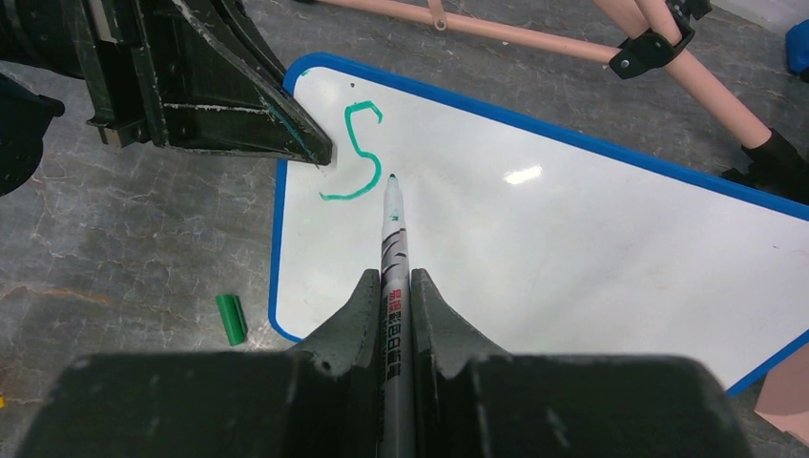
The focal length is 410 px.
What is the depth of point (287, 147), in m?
0.209
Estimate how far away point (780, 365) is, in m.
0.254
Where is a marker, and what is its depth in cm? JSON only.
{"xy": [394, 258], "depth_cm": 14.4}
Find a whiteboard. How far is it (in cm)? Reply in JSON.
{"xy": [593, 248], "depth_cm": 21.8}
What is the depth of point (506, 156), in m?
0.198
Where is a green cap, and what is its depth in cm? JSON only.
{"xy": [228, 302], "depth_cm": 32.8}
